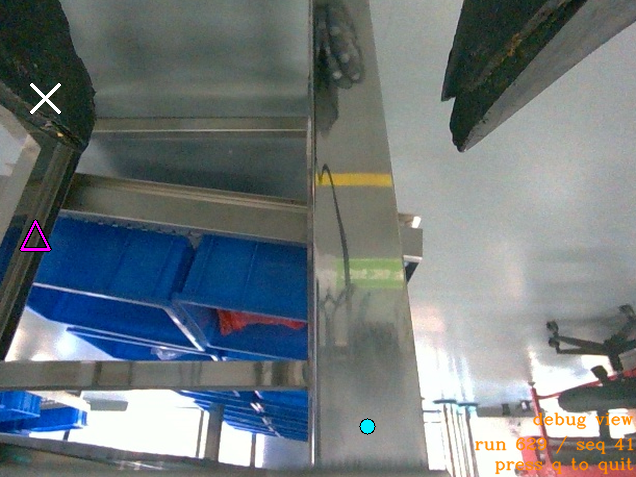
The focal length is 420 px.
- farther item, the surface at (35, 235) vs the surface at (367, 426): the surface at (35, 235)
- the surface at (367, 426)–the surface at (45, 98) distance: 0.133 meters
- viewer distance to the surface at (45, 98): 0.081 meters
